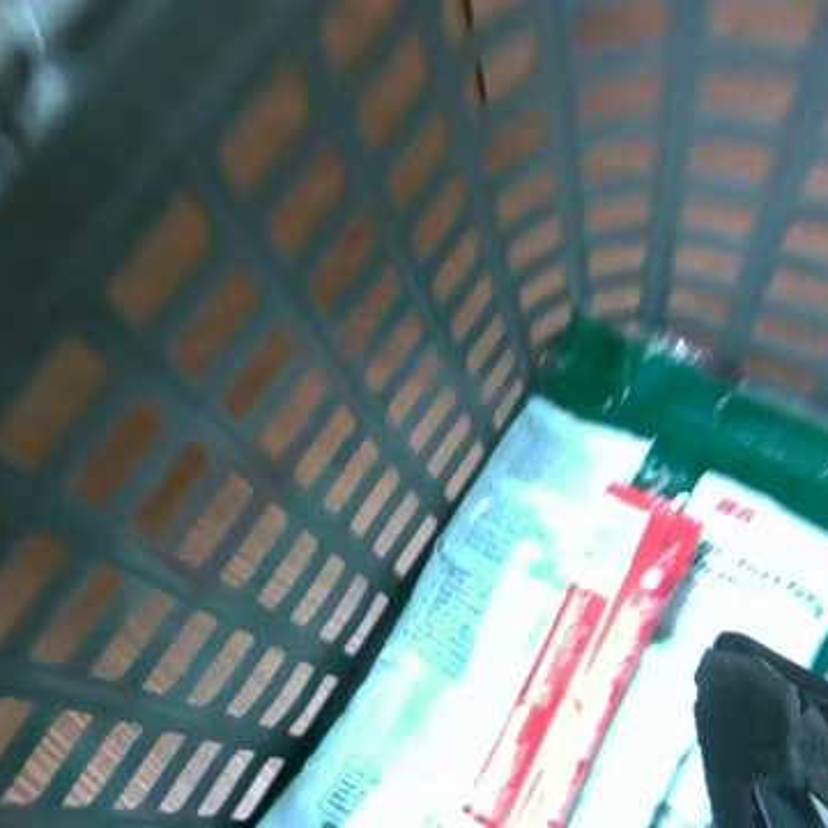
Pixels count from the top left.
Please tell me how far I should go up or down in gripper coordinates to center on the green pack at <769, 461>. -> 6.3 cm down.
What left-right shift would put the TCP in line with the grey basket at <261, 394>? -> 1.2 cm left.
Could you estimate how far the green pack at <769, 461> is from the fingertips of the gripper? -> Roughly 24.6 cm.
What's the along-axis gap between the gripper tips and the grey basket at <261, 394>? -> Roughly 9.9 cm.
